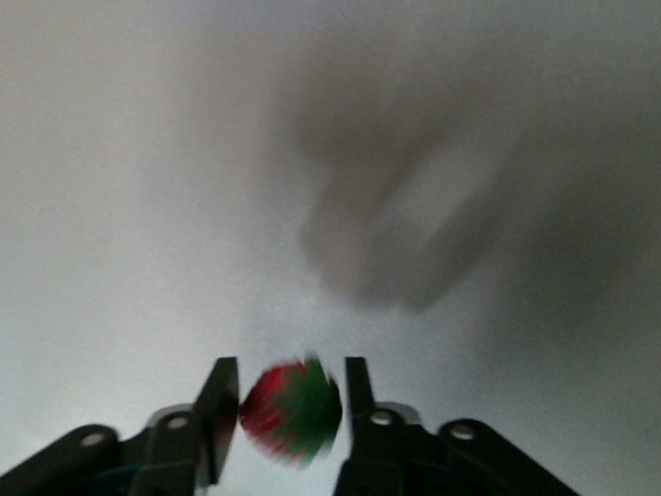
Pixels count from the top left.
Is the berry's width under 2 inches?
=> Yes
